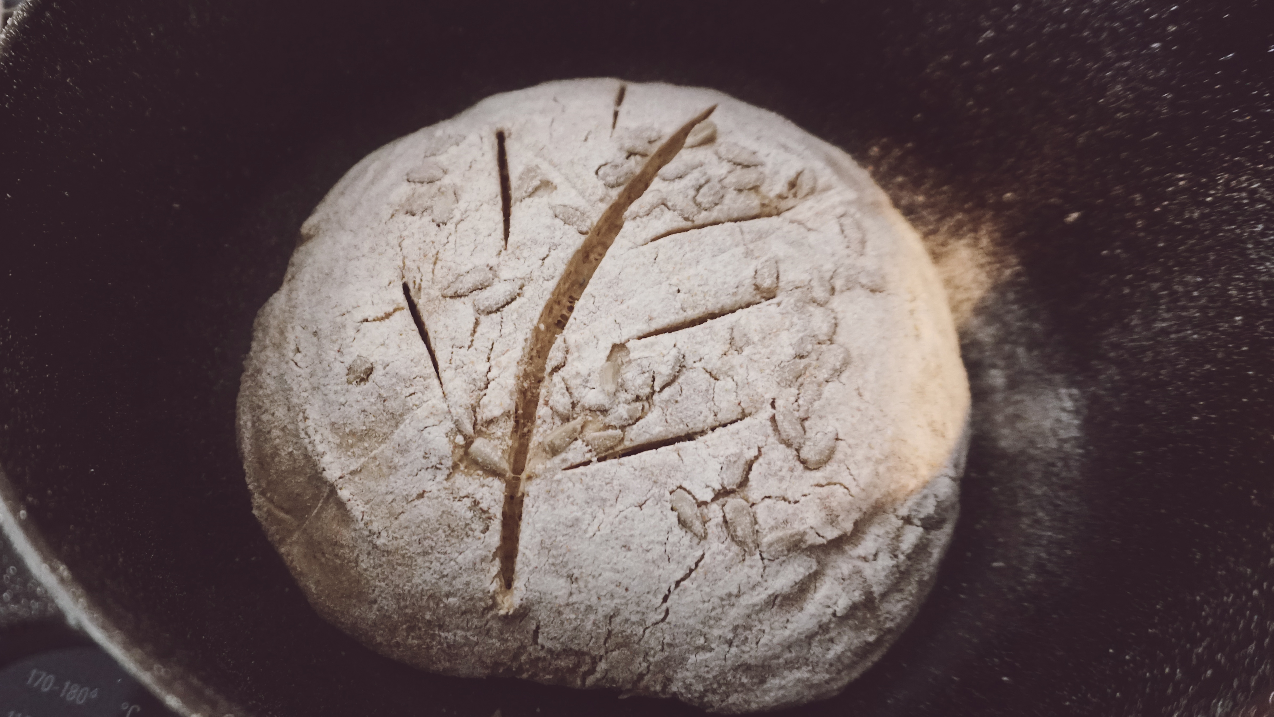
Question: How far away from the viewer does the round bread dough sit?
Answer: 25.9 centimeters.

Question: How far back from the lens is the surface at [693, 576]?
Answer: 25.5 centimeters.

Question: What is the depth value of the surface at [208, 387]?
Answer: 30.1 centimeters.

Question: What's the spatial distance between the round bread dough at [633, 411] and the surface at [693, 576]?
Answer: 4.3 centimeters.

Question: Camera distance of the surface at [936, 424]?
Answer: 27.6 centimeters.

Question: Camera distance of the surface at [117, 52]?
Answer: 26.0 centimeters.

